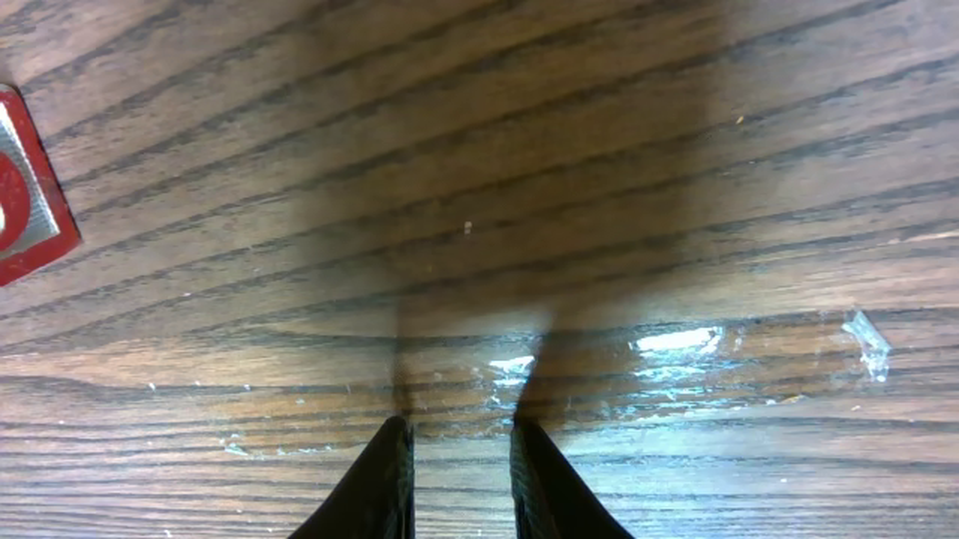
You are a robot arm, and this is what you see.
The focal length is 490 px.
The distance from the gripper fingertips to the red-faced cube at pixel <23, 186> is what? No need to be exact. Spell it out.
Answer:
Nine centimetres
